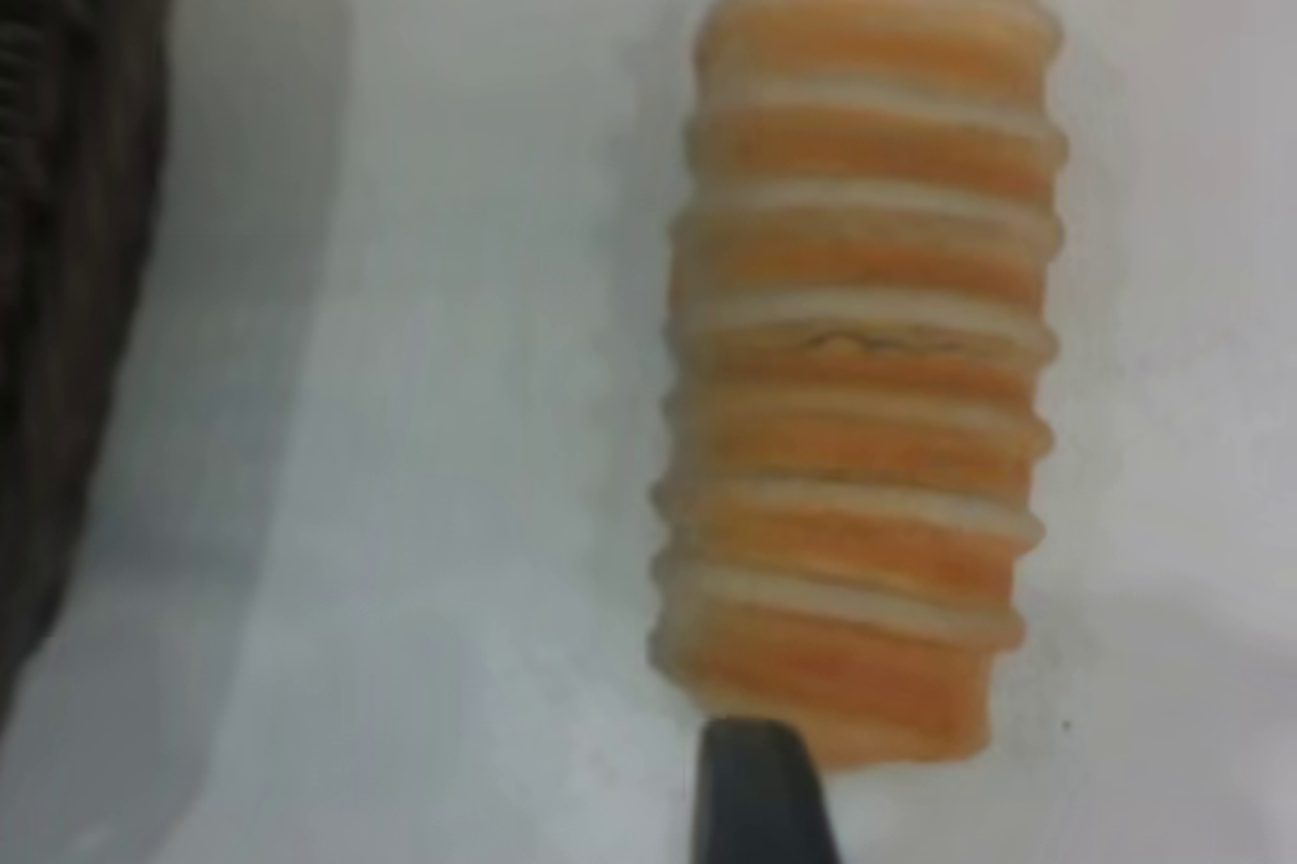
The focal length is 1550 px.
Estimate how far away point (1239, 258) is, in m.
0.286
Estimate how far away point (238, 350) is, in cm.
29.9
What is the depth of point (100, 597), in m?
0.292
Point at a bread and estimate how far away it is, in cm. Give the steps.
Pixel: (859, 330)
Opposite edges: (671, 325), (1053, 349)
Span in the image = sqrt((1053 - 671)^2 + (349 - 325)^2) = 383 px
Physical span: about 6.3 cm
Depth = focal length * physical span / span in the image = 1550 * 6.3 / 383 = 25.5 cm
